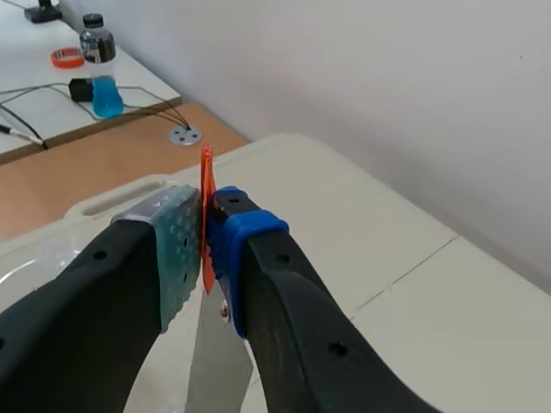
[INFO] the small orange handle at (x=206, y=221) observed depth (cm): 13
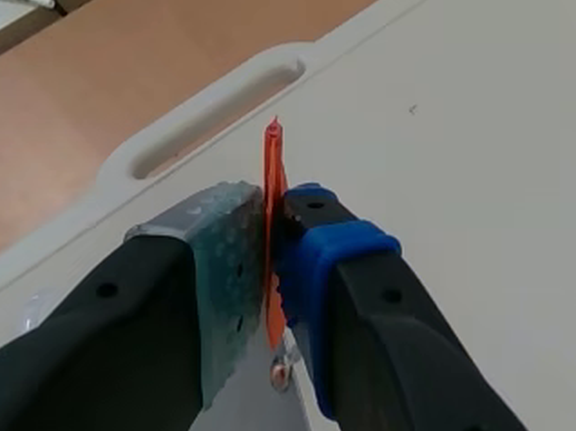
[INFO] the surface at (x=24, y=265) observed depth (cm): 33
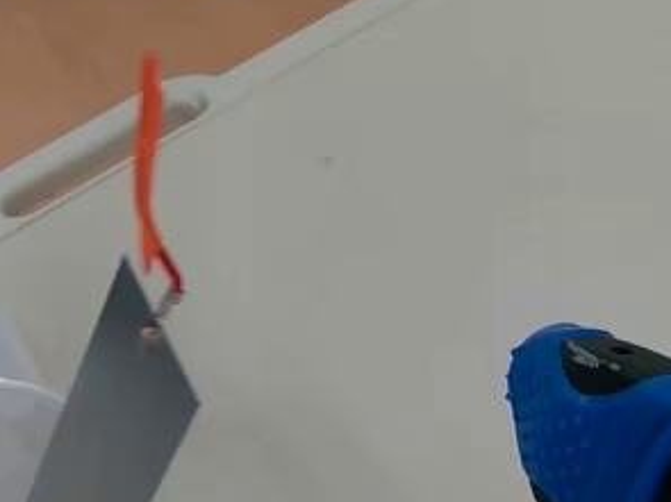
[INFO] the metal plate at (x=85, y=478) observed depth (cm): 19
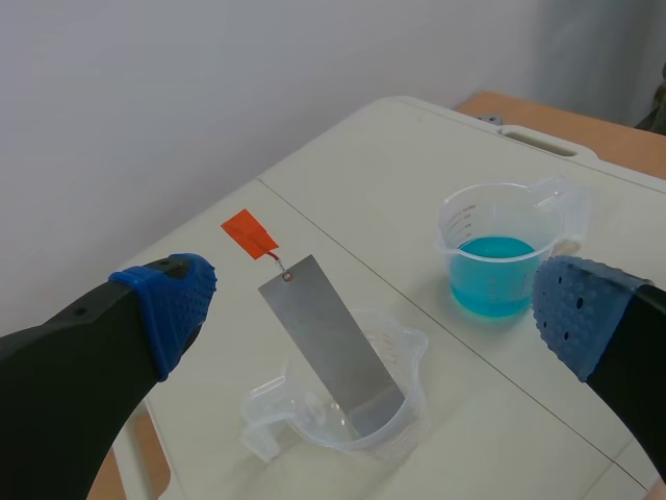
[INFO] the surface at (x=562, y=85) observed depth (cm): 124
